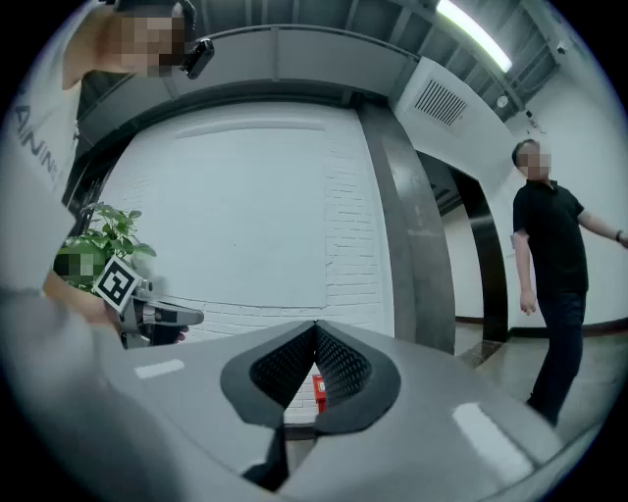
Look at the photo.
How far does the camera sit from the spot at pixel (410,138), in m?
1.328 meters
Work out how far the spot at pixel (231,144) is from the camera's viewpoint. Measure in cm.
111.3 centimeters
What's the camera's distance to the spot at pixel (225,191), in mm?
984 millimeters
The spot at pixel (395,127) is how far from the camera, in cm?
110.8 centimeters
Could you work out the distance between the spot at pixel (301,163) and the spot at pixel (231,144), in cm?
73.0 centimeters
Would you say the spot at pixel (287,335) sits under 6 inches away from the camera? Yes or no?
yes
